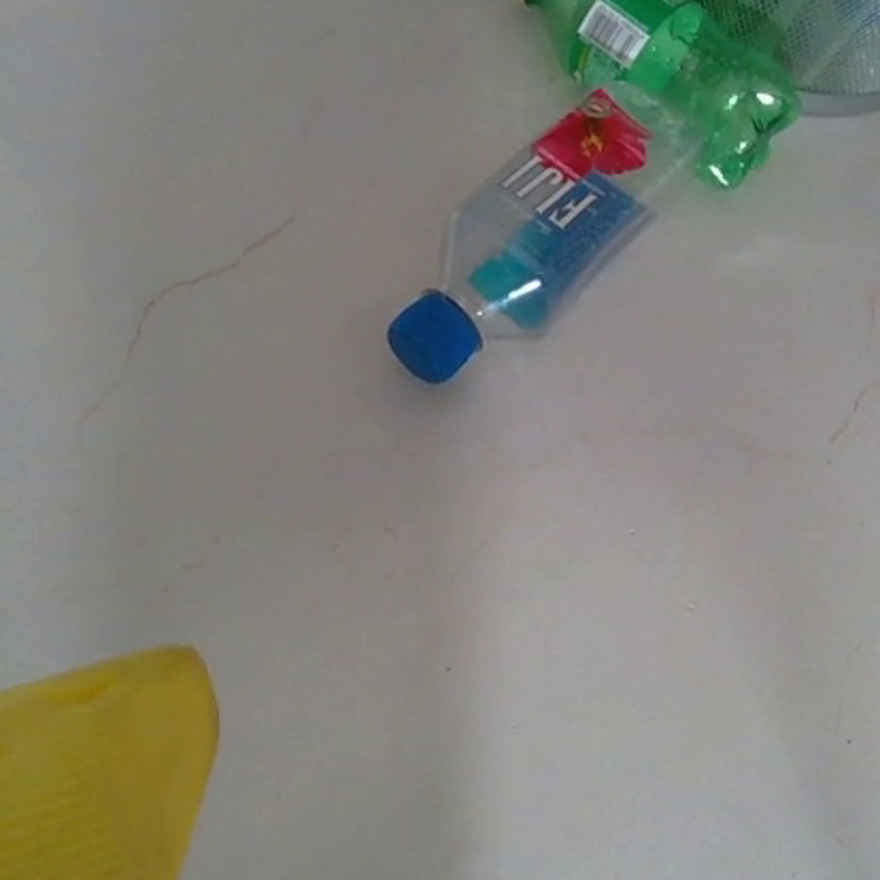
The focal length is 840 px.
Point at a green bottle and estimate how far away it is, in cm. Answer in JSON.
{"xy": [619, 26], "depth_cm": 37.9}
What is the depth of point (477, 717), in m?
0.289
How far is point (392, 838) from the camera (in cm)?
26.9
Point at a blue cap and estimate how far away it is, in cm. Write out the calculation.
Location: (436, 336)
Opposite edges: (404, 366), (462, 309)
Size in the image = sqrt((462 - 404)**2 + (366 - 309)**2) = 81 px
Real size ~ 3.1 cm
Distance from the camera = focal length * real size / size in the image = 840 * 3.1 / 81 = 32.1 cm
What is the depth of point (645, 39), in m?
0.377
